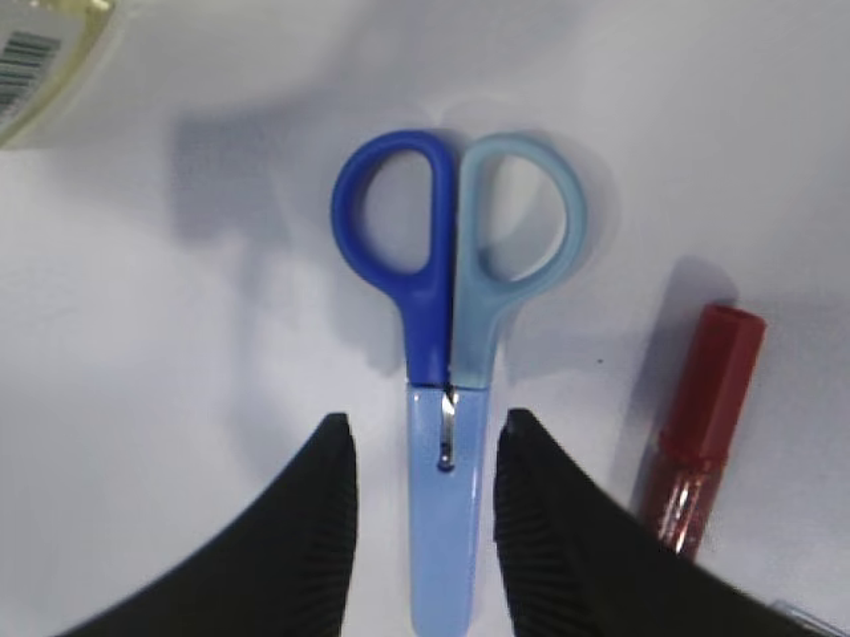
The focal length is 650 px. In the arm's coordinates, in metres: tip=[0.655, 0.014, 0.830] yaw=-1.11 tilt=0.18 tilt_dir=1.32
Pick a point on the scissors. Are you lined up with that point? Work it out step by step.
Scissors: pixel (453, 304)
Going straight down, the gripper lands at: (433, 379)
Error right in the picture ≈ 0.004 m
Error up in the picture ≈ 0.016 m
Picture right, in the arm's axes = (cos(yaw), sin(yaw)) = (cos(-1.11), sin(-1.11)) = (0.445, -0.896)
Picture up, in the arm's axes = (-sin(yaw), cos(yaw)) = (0.896, 0.445)
Move = error right · picture right + error up · picture up = 0.004 · (0.445, -0.896) + 0.016 · (0.896, 0.445) = (0.016, 0.004) m
Target = tip + move = (0.655, 0.014) + (0.016, 0.004) = (0.671, 0.018) m
Length of the move = √(0.016² + 0.004²) = 0.016 m
Lined up (within 0.02 m)? 0.016 < 0.02, so yes
